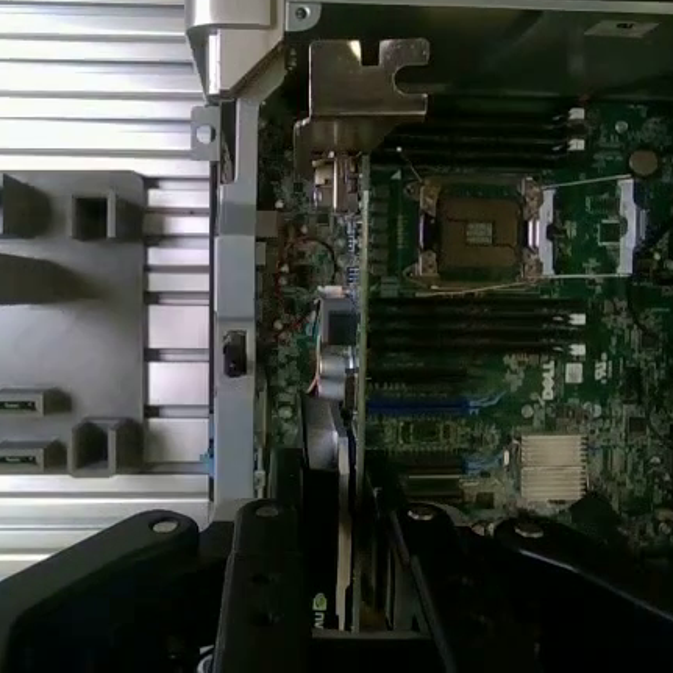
1. Tell me the width of the CPU socket at column 480, row 231 in the real world. I need it in mm. Digits only.
81
2. What is the depth value of the motherboard at column 519, row 391 in mm? Digits only.
416
3. What's the range from the camera to the CPU socket at column 480, row 231 in mm? Digits only.
411
